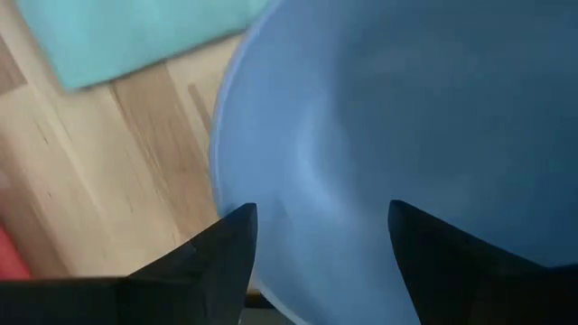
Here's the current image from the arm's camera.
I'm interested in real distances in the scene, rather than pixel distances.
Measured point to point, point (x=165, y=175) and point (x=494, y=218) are 18.0 cm apart.
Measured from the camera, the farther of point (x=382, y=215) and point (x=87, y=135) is point (x=87, y=135).
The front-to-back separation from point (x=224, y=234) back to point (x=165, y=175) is 10.2 cm.
